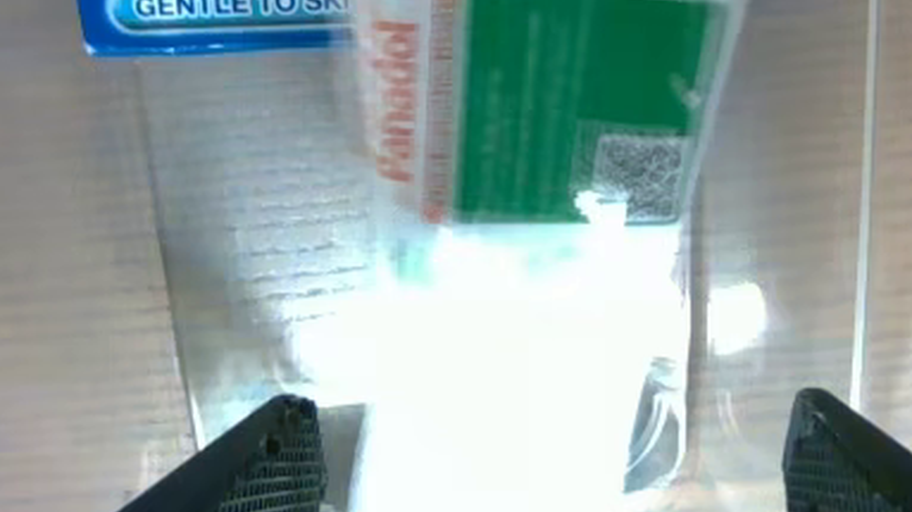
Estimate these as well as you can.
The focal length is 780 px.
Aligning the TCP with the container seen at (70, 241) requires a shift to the left.
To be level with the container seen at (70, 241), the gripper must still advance 6.4 centimetres.
